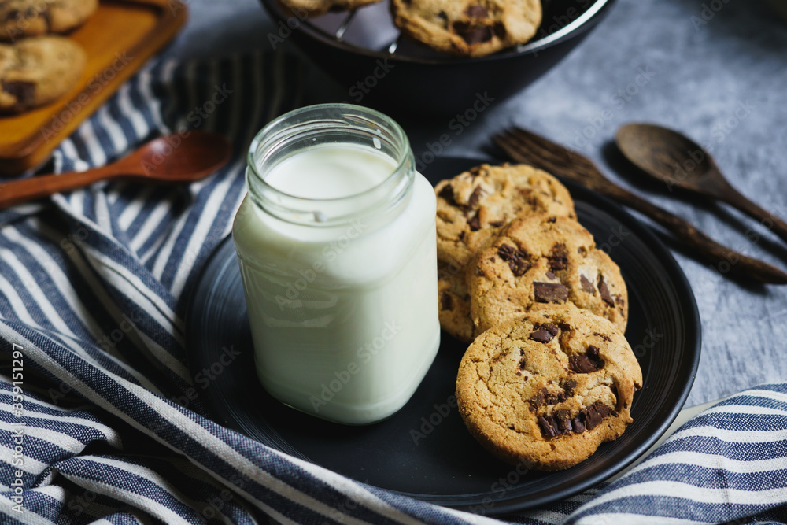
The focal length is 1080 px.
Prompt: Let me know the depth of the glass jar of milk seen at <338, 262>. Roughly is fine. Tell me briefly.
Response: About 14 inches.

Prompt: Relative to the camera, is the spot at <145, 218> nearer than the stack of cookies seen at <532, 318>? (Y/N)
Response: N

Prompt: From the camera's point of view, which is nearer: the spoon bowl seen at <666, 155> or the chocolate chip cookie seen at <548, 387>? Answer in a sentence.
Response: The chocolate chip cookie is closer.

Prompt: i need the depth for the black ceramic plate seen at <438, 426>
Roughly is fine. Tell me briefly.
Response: Depth: 16 inches.

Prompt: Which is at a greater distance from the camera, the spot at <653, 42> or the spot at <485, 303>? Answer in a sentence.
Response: I'd go with the spot at <653, 42>.

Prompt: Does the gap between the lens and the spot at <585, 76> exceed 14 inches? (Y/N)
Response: Y

